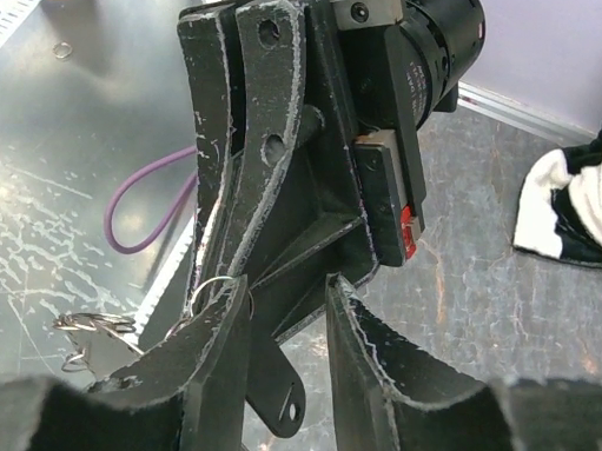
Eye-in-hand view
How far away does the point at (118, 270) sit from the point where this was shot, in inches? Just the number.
21.5
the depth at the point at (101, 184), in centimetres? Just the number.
58.4
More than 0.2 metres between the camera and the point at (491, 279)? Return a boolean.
True
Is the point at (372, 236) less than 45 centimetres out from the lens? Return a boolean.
True
